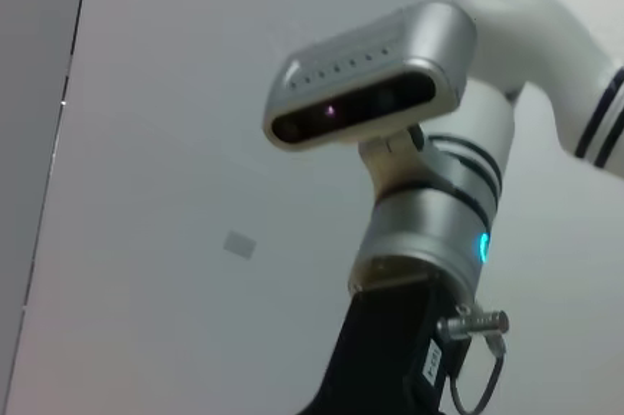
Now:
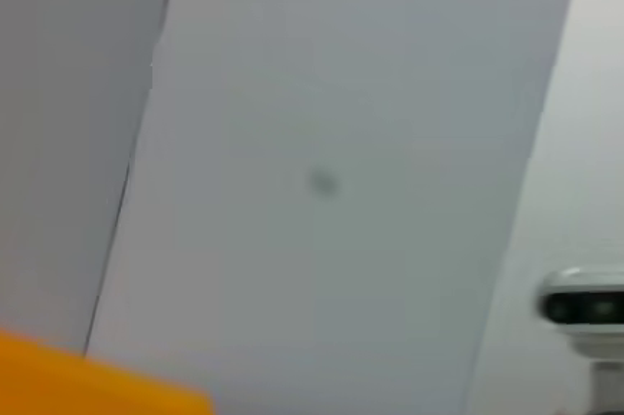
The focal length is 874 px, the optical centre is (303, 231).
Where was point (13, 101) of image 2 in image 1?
out of view
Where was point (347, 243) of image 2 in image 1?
[266, 310]
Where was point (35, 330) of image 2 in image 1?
out of view
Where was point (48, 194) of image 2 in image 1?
out of view
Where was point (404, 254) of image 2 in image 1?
[325, 317]
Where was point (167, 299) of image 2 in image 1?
[83, 384]
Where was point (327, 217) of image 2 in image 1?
[244, 285]
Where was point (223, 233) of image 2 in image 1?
[138, 310]
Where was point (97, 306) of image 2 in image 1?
[8, 398]
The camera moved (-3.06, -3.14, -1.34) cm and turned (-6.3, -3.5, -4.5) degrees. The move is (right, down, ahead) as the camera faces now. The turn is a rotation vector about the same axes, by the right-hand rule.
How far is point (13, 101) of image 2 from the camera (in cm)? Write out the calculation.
Same point in image 1: out of view, so can't triangulate
Depth ≈ 67.4 cm
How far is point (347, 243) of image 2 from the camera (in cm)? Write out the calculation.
Same point in image 1: (266, 310)
Lens distortion: small
Corrected for the turn = (266, 310) rotated by (6.3, 3.5, 4.5) degrees = (317, 213)
Shift in x = 317 - 347 = -30 px
Pixels from centre = 317 - 303 = 14 px
Depth = (focal length · move right - pixels from centre · move ahead) / shift = (874 · (-3.06) - 14 · (-1.34)) / (-30) = (-2674.44 - (-18.76)) / (-30) = -2655.68 / (-30) = 88.5 cm
